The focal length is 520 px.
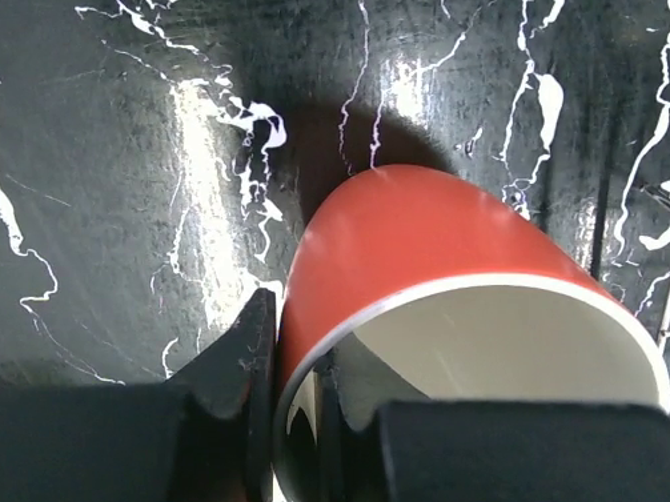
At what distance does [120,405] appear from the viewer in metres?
0.033

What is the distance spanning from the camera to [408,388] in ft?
0.280

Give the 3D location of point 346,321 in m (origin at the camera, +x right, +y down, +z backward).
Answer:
(0.002, 0.013, -0.097)

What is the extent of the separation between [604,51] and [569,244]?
0.073 m

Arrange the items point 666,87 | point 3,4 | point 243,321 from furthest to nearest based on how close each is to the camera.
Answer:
point 666,87 → point 3,4 → point 243,321

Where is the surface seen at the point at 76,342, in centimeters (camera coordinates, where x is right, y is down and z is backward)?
(-10.6, 3.8, -20.8)

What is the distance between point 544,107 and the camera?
0.612ft

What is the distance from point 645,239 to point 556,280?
14.9 centimetres

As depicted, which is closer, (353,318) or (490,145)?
(353,318)

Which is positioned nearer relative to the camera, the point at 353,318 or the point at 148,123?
the point at 353,318

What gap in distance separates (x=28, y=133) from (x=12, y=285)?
0.062 m

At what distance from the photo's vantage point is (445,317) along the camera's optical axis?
0.166 m

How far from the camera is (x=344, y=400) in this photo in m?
0.077

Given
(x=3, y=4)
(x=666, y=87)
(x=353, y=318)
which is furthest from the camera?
(x=666, y=87)

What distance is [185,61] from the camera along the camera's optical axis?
0.546 ft

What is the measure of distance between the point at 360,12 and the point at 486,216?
86 millimetres

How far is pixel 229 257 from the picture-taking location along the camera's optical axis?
19.8 centimetres

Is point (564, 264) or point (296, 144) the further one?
point (296, 144)

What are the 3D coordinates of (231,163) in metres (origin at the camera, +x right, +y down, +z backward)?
(-0.037, -0.031, -0.183)

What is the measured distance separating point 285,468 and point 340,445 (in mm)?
38

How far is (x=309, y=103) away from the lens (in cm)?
17.7

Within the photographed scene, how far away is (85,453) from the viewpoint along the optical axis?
3.1cm
